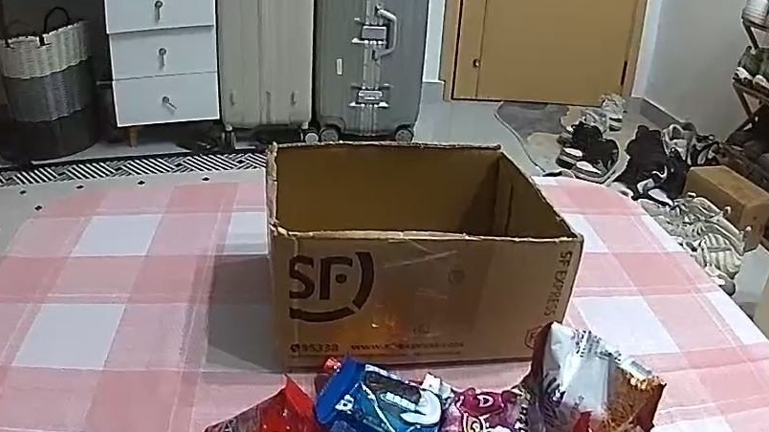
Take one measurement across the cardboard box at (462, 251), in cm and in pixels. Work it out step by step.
Actual size ≈ 23.5 cm
Endpoints: (270, 256), (581, 248)
Apparent size = √((581 − 270)² + (256 − 248)²) = 311 px
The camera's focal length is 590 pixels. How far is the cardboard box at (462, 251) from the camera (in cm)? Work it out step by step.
Distance = focal length × actual size ÷ apparent size = 590 × 23.5 ÷ 311 = 44.6 cm
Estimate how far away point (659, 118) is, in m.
2.69
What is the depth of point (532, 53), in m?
2.78
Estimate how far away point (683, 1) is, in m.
2.47
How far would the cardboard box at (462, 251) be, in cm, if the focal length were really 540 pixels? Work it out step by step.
Distance = focal length × actual size ÷ apparent size = 540 × 23.5 ÷ 311 = 40.8 cm
